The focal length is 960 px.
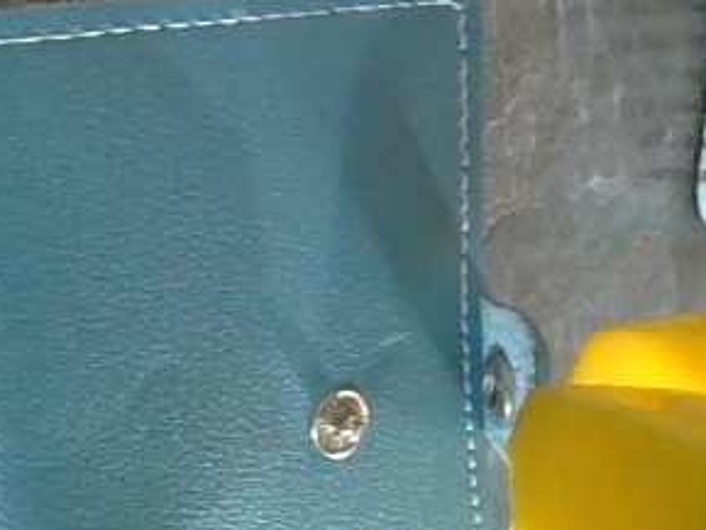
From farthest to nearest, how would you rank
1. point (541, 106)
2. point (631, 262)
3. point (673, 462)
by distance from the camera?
1. point (631, 262)
2. point (541, 106)
3. point (673, 462)

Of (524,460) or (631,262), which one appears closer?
(524,460)

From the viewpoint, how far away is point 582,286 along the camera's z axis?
22.8cm

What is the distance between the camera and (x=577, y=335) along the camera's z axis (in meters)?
0.229

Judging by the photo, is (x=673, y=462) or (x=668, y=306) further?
(x=668, y=306)

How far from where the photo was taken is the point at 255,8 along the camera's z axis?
0.099 m

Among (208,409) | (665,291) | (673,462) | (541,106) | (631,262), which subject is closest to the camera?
(673,462)

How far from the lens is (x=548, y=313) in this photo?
0.217 m

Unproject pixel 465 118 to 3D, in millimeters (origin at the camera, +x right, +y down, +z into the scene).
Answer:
(14, -18, 118)

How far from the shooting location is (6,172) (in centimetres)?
9.0

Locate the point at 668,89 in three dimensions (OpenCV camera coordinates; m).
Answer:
(0.084, -0.047, 0.252)

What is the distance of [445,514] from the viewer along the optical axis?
0.129 metres

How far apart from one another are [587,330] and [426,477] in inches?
4.67

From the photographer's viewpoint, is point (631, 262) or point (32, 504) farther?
point (631, 262)

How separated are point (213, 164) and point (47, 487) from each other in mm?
37

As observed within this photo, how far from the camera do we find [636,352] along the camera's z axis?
12.6 centimetres

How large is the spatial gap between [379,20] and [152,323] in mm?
42

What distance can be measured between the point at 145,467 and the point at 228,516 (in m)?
0.013

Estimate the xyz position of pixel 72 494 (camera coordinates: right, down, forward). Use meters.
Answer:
(-0.029, 0.024, 0.099)

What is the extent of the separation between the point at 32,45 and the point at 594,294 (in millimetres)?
171

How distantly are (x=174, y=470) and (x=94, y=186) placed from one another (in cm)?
3.2

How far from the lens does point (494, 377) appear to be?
128 mm

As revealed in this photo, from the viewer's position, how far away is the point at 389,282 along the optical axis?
116mm
